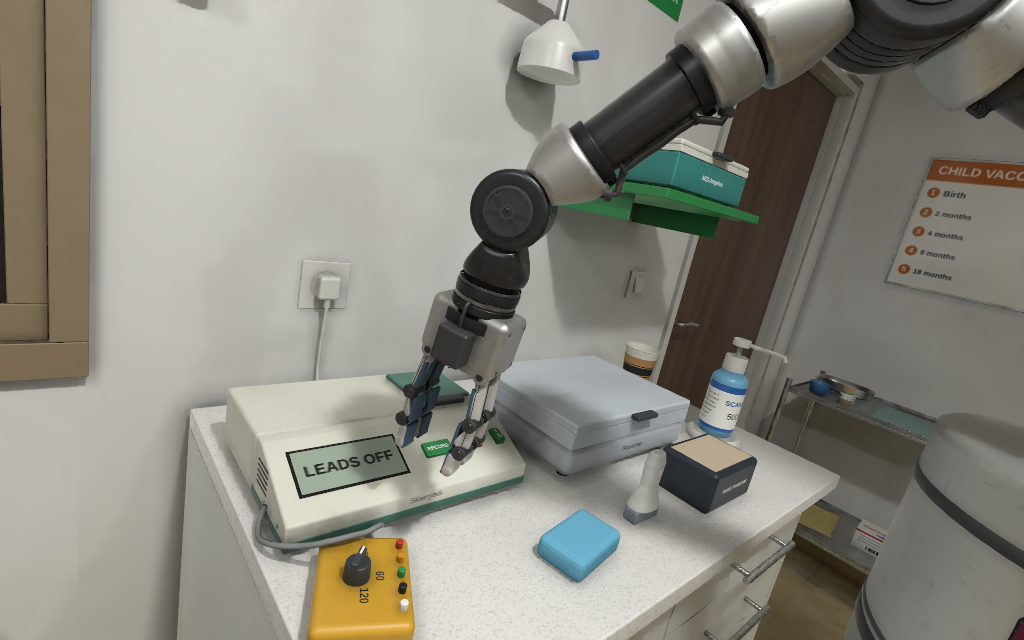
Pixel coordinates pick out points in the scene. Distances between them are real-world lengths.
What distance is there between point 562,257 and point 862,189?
5.770 ft

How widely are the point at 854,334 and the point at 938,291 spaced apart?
0.337 m

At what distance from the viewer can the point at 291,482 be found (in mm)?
556

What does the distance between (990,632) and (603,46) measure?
1.117m

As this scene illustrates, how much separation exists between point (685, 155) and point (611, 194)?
1.916 feet

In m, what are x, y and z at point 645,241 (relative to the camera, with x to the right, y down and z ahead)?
(0.377, -0.222, 1.429)

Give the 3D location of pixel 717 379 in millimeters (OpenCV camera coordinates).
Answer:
(422, 122, 1039)

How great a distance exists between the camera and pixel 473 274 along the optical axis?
1.507 ft

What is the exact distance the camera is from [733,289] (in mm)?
2023

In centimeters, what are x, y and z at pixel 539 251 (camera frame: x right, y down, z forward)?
(6.4, -15.9, 117.3)

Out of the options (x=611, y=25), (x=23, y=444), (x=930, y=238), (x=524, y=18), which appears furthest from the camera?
(x=930, y=238)

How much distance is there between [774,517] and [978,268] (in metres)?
1.817

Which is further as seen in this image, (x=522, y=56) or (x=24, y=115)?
(x=522, y=56)

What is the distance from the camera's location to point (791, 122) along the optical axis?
1906mm

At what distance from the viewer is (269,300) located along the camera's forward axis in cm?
81.6

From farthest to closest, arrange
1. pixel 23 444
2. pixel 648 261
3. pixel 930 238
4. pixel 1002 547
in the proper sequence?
pixel 930 238 > pixel 648 261 > pixel 23 444 > pixel 1002 547

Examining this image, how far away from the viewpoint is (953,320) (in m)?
1.983

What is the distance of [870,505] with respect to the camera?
218.9 cm

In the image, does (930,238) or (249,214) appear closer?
(249,214)

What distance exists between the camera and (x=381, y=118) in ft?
2.763

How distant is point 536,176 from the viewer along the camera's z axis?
0.420 metres

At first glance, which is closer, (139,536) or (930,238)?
(139,536)

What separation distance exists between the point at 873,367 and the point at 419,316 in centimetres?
210.5
